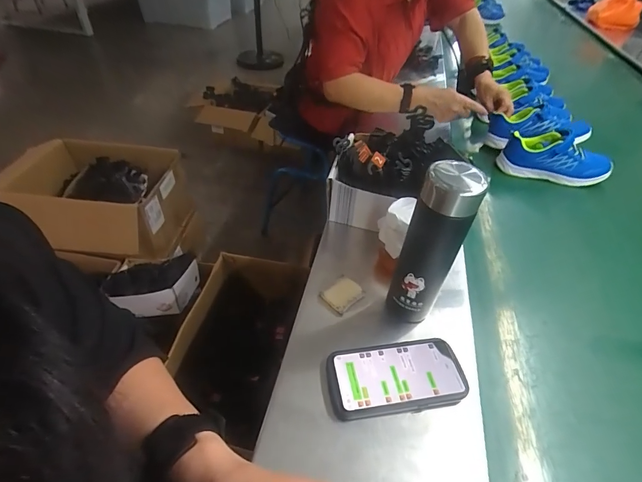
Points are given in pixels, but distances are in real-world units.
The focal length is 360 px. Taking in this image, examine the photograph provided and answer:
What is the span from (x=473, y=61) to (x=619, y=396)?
2.587ft

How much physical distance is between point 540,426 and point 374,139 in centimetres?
49.3

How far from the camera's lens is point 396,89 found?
0.853 meters

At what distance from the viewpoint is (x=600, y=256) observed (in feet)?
2.026

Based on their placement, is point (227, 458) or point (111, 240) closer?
point (227, 458)

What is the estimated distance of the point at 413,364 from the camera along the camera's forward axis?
17.59 inches

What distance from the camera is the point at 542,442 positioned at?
0.420 m

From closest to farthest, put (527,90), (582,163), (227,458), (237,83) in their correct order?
(227,458), (582,163), (527,90), (237,83)

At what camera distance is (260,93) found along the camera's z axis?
220.5 centimetres

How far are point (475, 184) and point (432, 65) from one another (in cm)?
97.6

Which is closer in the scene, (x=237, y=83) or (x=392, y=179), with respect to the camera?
(x=392, y=179)

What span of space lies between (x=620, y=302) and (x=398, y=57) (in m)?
0.739

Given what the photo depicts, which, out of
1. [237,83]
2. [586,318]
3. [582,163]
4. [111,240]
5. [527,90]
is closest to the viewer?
[586,318]

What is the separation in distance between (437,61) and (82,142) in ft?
4.156

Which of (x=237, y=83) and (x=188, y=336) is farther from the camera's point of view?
(x=237, y=83)

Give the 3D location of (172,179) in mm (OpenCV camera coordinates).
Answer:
(-501, -208, 1215)

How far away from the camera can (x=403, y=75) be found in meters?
1.199

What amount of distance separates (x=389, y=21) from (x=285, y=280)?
0.688m

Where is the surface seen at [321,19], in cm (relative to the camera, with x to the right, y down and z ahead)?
(0.2, -49.9, 81.2)

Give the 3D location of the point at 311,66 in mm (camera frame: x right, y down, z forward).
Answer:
(-25, -471, 971)

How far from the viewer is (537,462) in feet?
1.319

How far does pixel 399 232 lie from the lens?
50.6 centimetres

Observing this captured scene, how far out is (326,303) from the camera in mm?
518
